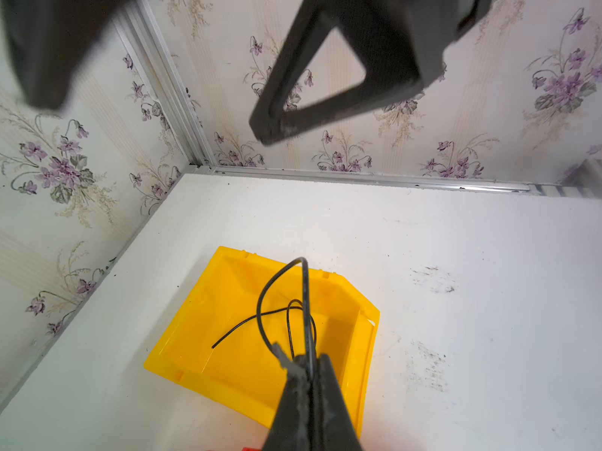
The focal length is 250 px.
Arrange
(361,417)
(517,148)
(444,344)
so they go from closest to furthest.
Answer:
(361,417) < (444,344) < (517,148)

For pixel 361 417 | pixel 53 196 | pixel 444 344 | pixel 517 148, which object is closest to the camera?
pixel 361 417

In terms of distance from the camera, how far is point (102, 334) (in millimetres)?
321

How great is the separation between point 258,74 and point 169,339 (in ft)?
1.338

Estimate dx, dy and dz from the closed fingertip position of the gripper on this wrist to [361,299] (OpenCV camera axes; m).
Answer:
(0.054, 0.019, 0.151)

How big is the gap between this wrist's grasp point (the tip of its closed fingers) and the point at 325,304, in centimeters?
18.5

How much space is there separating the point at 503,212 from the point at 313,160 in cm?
34.6

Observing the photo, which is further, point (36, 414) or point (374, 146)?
point (374, 146)

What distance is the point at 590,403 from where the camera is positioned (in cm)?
21.6

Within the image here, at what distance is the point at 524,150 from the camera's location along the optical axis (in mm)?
422

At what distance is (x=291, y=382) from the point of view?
0.259 feet

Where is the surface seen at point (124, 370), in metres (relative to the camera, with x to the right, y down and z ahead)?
(-0.193, 0.150, 0.291)

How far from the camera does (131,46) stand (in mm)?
424

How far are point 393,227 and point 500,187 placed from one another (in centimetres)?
22.1

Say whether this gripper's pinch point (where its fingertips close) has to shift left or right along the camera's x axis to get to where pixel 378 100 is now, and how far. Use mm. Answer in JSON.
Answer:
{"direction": "right", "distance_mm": 28}

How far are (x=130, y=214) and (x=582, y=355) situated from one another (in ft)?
2.036

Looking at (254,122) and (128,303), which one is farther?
(128,303)

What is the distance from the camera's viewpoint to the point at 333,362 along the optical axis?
265mm

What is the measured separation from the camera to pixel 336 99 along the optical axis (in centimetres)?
11.6

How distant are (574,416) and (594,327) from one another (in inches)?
3.86

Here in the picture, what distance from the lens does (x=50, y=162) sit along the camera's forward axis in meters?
0.338

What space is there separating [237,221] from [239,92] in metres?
0.236

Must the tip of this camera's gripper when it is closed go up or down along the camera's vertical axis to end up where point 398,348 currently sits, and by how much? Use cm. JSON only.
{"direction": "down", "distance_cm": 7.4}

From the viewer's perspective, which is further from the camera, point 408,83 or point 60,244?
point 60,244

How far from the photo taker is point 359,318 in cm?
24.8

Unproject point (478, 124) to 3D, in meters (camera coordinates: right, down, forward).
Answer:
(0.304, -0.161, 0.414)

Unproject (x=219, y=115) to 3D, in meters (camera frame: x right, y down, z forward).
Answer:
(-0.163, -0.208, 0.518)
